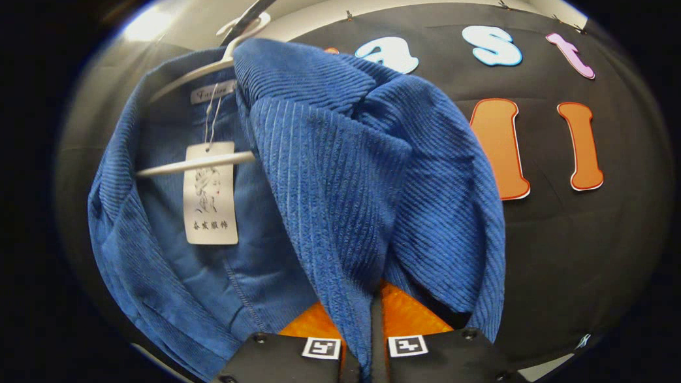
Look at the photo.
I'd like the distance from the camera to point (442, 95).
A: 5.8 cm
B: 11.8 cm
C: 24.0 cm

B

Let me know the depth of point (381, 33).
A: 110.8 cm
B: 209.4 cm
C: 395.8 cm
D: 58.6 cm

D

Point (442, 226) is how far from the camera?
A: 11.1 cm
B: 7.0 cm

A

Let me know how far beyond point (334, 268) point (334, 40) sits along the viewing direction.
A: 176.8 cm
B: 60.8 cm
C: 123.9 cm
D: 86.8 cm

B

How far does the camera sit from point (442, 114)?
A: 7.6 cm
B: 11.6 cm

B

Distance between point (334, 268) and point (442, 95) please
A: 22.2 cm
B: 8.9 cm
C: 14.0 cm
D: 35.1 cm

C

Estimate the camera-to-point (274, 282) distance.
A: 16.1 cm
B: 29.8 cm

A

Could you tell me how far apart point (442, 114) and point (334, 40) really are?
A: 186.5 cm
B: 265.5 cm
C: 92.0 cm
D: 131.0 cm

C

